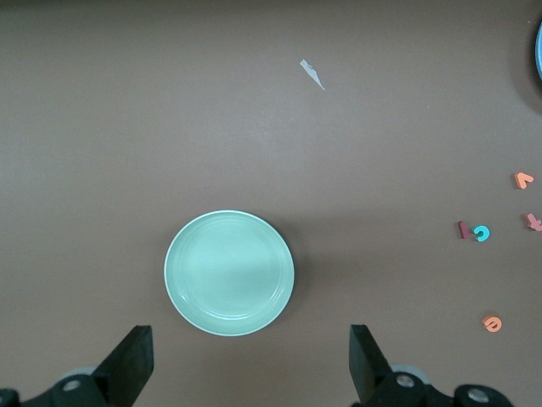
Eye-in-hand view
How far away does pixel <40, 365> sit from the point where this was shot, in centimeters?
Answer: 55.1
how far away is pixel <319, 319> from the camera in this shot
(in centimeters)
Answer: 53.6
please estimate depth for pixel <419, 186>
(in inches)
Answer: 20.3
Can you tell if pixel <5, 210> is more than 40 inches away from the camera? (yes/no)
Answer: no
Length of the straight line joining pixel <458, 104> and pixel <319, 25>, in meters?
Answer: 0.244
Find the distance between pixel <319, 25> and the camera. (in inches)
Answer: 19.6
